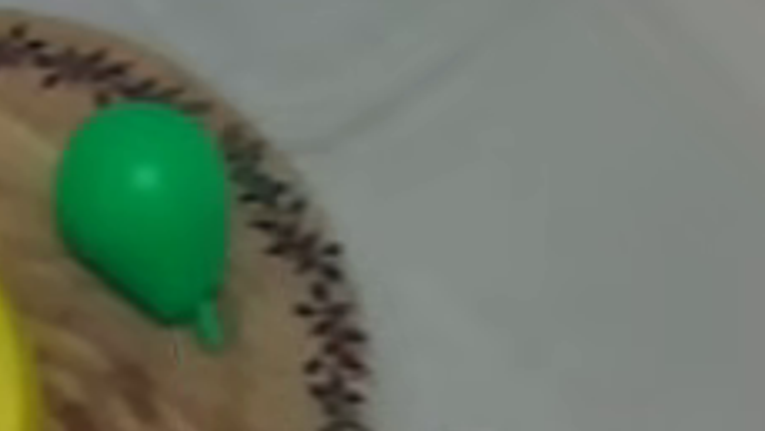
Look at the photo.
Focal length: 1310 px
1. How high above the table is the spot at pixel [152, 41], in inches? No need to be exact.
Its height is 0 inches.
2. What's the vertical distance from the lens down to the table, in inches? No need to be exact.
The camera is at 18 inches.
